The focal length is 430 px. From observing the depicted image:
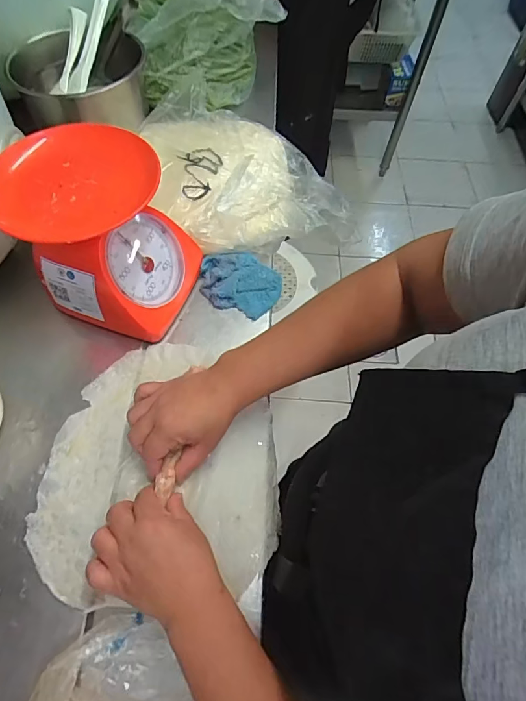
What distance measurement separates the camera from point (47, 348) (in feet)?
1.632

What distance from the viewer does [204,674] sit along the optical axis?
11.47 inches

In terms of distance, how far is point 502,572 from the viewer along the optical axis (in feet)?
0.576

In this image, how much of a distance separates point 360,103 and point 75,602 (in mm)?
1941

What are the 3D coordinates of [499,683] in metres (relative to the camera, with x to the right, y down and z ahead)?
(0.082, 0.115, 0.160)

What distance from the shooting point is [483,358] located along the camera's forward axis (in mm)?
220

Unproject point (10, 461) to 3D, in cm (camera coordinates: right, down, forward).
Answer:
(-25.4, 11.1, 42.4)

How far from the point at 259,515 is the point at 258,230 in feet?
1.061

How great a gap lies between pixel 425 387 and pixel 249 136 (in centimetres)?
54.1

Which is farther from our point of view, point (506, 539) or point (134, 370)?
point (134, 370)

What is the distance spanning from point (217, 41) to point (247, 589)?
2.599ft

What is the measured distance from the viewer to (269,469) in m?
0.436

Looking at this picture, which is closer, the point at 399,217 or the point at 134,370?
the point at 134,370

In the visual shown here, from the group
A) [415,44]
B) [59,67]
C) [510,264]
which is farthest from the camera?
[415,44]

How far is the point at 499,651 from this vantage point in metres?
0.164

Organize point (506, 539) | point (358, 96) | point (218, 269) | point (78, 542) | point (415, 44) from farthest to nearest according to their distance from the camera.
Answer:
point (358, 96) → point (415, 44) → point (218, 269) → point (78, 542) → point (506, 539)

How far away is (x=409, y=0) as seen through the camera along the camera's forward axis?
152.6cm

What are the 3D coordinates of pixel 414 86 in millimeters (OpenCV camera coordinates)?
(576, -1012, 1638)

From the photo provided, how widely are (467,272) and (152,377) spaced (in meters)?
0.325

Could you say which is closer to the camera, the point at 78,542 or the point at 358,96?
the point at 78,542

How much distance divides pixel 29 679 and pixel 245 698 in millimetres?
182

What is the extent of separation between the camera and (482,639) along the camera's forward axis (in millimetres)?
169

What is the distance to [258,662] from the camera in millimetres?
299
